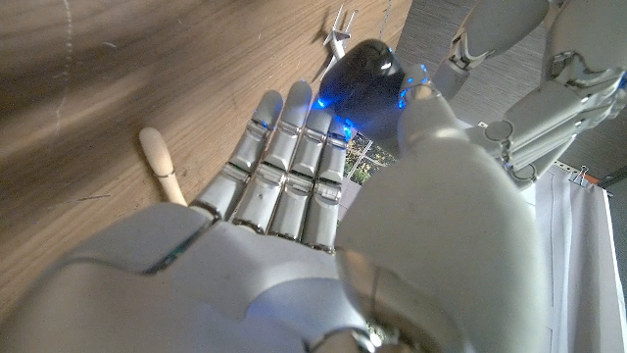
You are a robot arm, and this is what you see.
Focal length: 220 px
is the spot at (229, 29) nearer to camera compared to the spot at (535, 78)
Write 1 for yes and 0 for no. 1
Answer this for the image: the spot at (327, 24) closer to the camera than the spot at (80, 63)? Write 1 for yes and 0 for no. 0
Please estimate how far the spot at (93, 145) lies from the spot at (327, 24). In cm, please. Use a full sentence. The actual distance between the spot at (93, 145) and the spot at (327, 24) is close to 33.7cm.
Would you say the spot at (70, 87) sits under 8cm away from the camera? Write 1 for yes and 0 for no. 0
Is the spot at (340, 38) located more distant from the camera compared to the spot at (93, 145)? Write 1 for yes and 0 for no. 1
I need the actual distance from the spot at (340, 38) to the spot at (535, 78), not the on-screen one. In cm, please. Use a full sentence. The spot at (535, 78) lies at a distance from the spot at (340, 38) of about 201.3cm.
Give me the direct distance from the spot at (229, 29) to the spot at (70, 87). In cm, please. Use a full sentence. The segment joining the spot at (229, 29) and the spot at (70, 87) has a length of 13.4cm.
